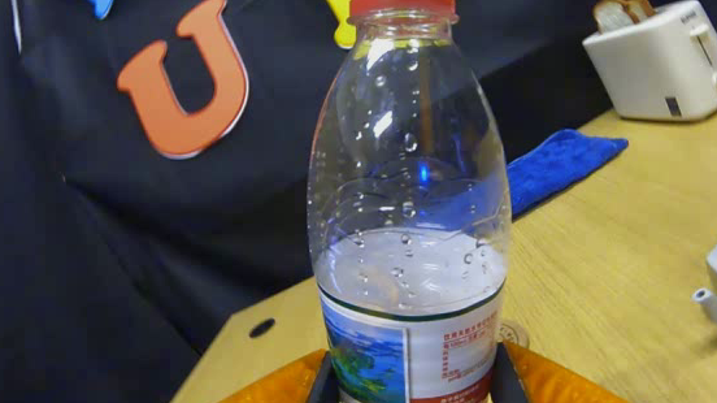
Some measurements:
Query: What is the Euclidean distance between point (639, 138) and point (409, 137), in mm? Tell me briefly.
Result: Close to 512 millimetres.
Query: Which one's nearer, point (556, 35) or point (716, 177)? Tell me briefly.
Result: Point (716, 177) is nearer.
Query: At what distance from the camera does point (639, 138) appear, in mm? Tell me briefly.
Result: I'd estimate 454 millimetres.
Query: Are the camera and point (273, 74) separated by more than 1000 millimetres? Answer yes or no.
Result: no
Query: How far off is point (409, 137) from whoever took this picture, in mm? Tell me briefly.
Result: Point (409, 137) sits about 98 millimetres away.
